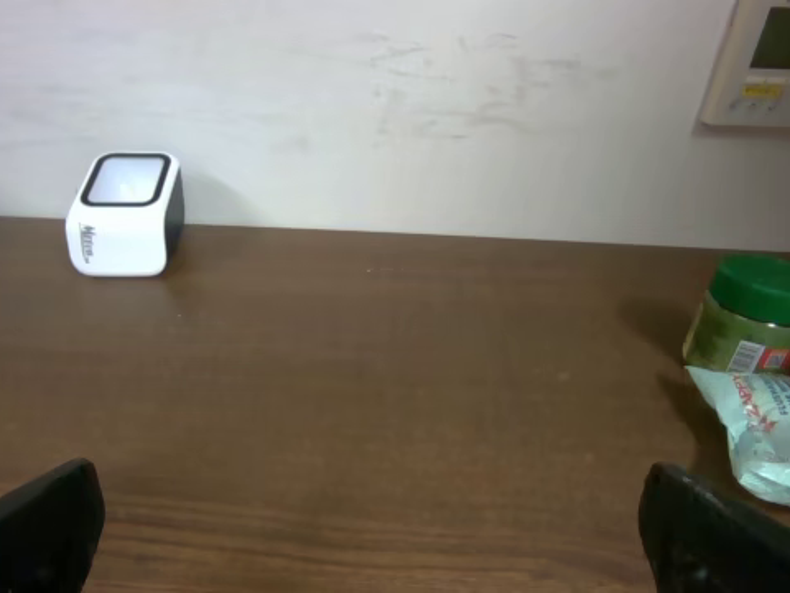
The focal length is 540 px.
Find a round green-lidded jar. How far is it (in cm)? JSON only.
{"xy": [767, 295], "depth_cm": 34.9}
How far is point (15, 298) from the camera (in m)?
0.473
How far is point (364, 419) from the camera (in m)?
0.355
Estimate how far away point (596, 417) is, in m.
0.363
